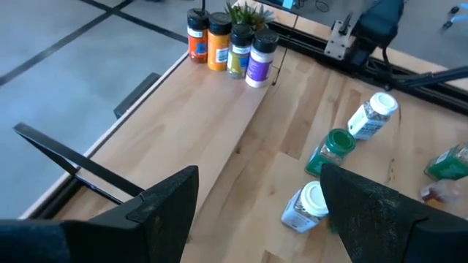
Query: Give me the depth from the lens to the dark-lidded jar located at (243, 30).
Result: About 43.5 centimeters.
